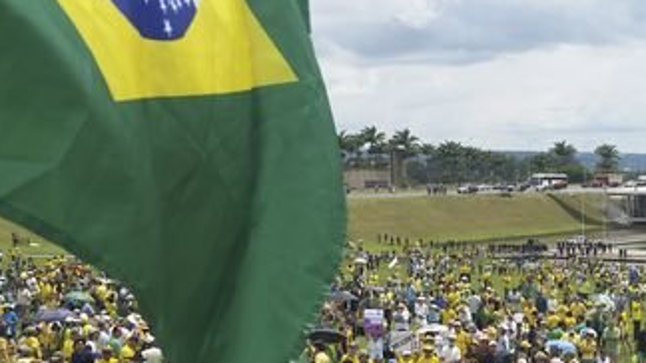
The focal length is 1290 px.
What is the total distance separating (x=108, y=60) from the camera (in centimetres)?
423

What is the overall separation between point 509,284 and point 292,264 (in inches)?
1733

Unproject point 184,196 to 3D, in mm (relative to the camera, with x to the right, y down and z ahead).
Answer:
(-499, 58, 4814)

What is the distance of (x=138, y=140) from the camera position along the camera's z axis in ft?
14.2

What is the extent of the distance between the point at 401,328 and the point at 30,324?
27.6ft

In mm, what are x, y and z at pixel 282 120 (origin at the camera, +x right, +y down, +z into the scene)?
(-162, -247, 5399)

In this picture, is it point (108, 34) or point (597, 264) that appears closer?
point (108, 34)

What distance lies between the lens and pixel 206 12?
5.00 metres

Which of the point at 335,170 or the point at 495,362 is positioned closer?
the point at 335,170

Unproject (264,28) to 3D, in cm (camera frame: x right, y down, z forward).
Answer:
(-23, -62, 540)

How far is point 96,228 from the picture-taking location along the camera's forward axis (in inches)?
163

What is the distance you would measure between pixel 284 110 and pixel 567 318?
83.9 ft

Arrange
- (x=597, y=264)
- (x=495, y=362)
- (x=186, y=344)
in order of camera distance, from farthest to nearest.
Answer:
(x=597, y=264), (x=495, y=362), (x=186, y=344)

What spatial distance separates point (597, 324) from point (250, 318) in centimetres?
2753

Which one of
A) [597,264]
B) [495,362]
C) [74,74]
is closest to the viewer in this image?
[74,74]

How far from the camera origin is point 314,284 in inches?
215

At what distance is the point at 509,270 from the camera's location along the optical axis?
189 ft

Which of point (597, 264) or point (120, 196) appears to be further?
point (597, 264)

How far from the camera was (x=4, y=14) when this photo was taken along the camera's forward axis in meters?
3.67

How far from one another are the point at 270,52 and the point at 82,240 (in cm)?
159

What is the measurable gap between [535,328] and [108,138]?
26.2 metres

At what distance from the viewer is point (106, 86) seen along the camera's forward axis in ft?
13.7

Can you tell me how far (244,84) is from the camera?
5.19m
